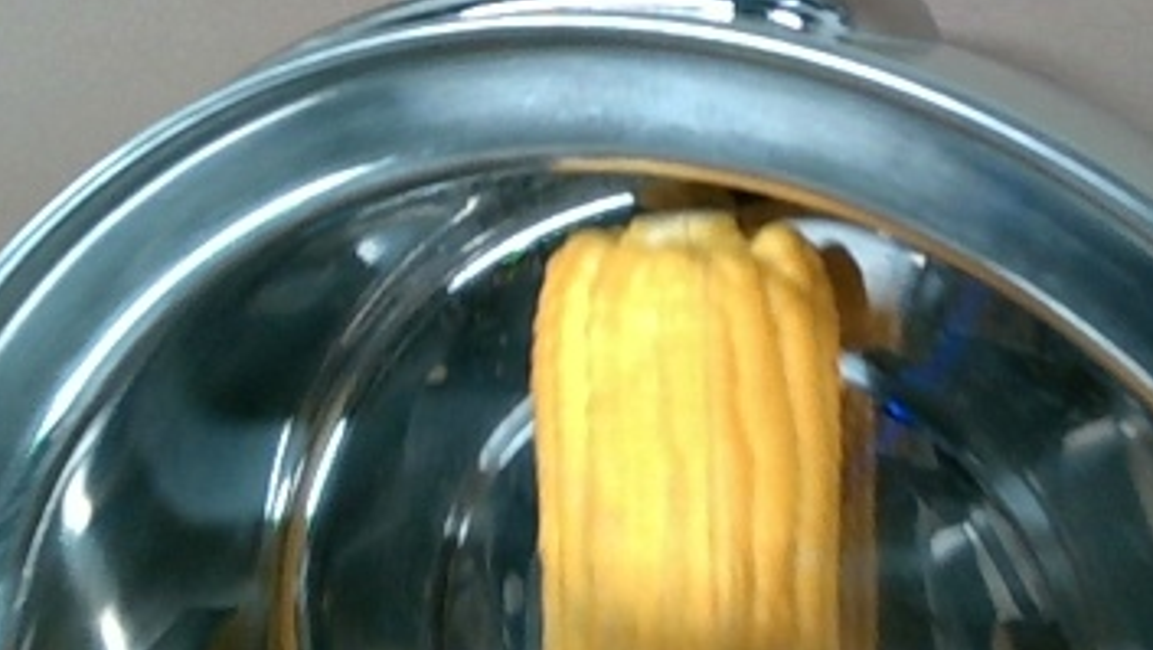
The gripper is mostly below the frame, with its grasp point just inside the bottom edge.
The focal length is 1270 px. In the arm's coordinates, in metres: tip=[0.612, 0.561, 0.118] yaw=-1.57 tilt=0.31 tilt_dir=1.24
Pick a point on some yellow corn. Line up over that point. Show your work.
Yellow corn: at (694, 543)
Going straight down, the gripper lands at: (639, 642)
Error right in the picture ≈ 0.008 m
Error up in the picture ≈ 0.013 m
Picture right, in the arm's axes = (cos(yaw), sin(yaw)) = (cos(-1.57), sin(-1.57)) = (0.001, -1.000)
Picture up, in the arm's axes = (-sin(yaw), cos(yaw)) = (1.000, 0.001)
Move = error right × picture right + error up × picture up = 0.008 × (0.001, -1.000) + 0.013 × (1.000, 0.001) = (0.013, -0.008) m
Goal = tip + move = (0.612, 0.561) + (0.013, -0.008) = (0.625, 0.553) m
Length of the move = √(0.013² + (-0.008)²) = 0.015 m
Lined up to begin with (within 0.02 m)? 0.015 < 0.02, so yes
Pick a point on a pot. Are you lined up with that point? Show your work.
Pot: at (645, 66)
Going straight down, the gripper lands at: (639, 642)
Error right in the picture ≈ 0.008 m
Error up in the picture ≈ 0.074 m
Picture right, in the arm's axes = (cos(yaw), sin(yaw)) = (cos(-1.57), sin(-1.57)) = (0.001, -1.000)
Picture up, in the arm's axes = (-sin(yaw), cos(yaw)) = (1.000, 0.001)
Move = error right × picture right + error up × picture up = 0.008 × (0.001, -1.000) + 0.074 × (1.000, 0.001) = (0.074, -0.008) m
Goal = tip + move = (0.612, 0.561) + (0.074, -0.008) = (0.686, 0.553) m
Length of the move = √(0.074² + (-0.008)²) = 0.074 m
Lined up (within 0.02 m)? 0.074 ≥ 0.02, so no
